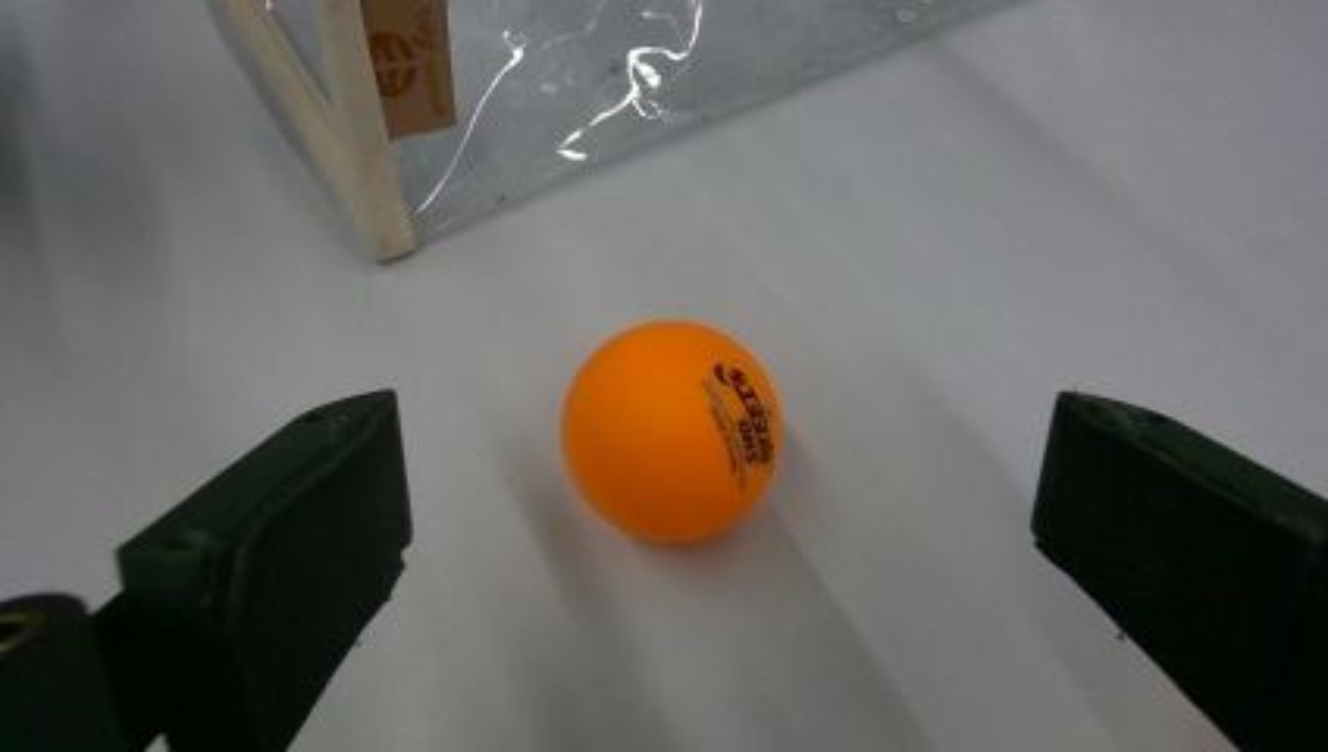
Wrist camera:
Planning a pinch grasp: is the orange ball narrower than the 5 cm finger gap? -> Yes.
